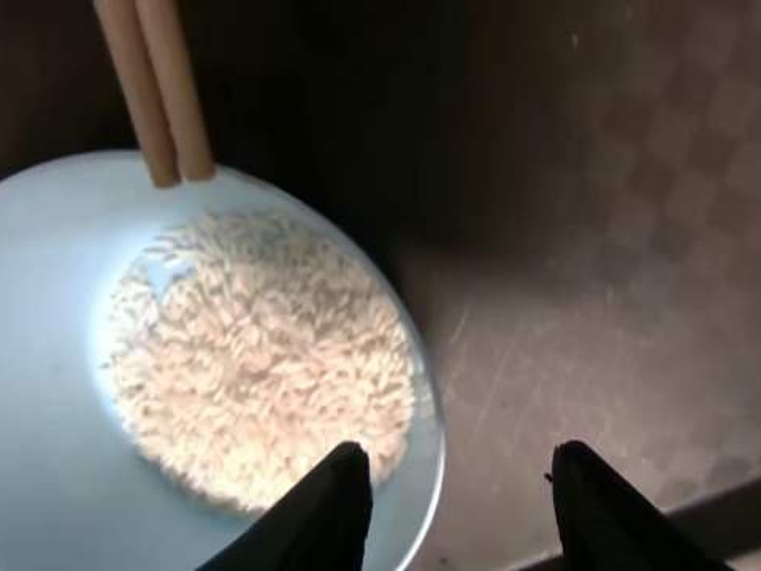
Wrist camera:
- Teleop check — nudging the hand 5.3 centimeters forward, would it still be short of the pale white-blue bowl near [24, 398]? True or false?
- false
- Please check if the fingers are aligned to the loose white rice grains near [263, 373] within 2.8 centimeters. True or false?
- false
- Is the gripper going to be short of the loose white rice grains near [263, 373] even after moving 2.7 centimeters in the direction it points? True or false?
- true
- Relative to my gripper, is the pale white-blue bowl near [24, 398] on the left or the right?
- left
